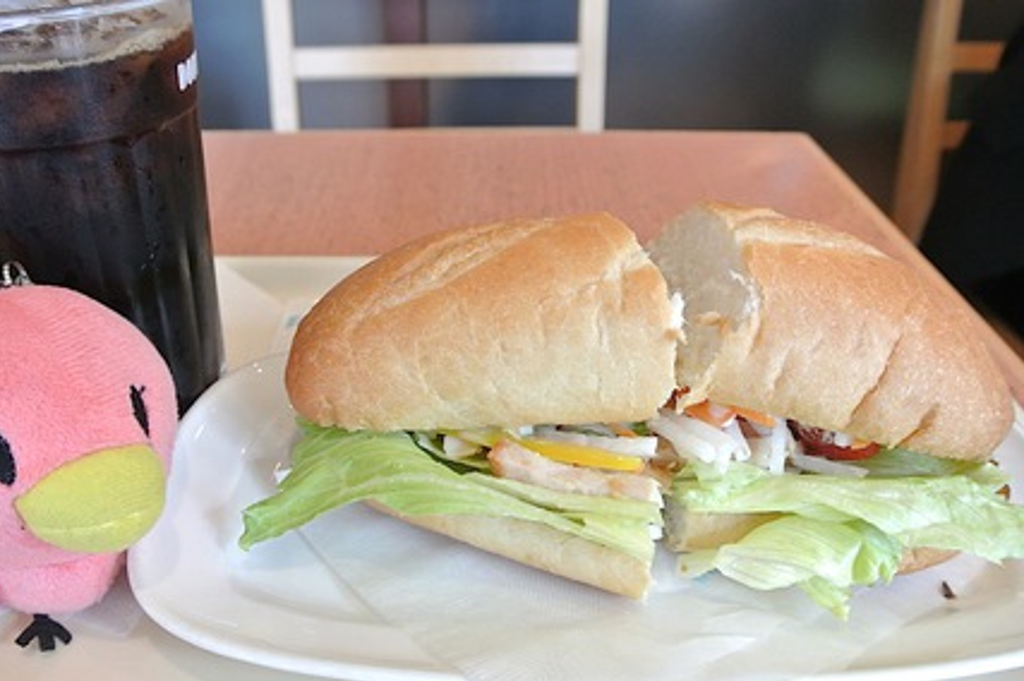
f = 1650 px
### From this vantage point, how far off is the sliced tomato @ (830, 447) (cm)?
About 38.9 cm

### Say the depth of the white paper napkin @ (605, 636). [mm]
About 344 mm

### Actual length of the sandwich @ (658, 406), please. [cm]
About 16.0 cm

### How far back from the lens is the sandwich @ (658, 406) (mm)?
About 369 mm

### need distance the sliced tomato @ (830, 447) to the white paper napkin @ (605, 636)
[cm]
About 8.2 cm

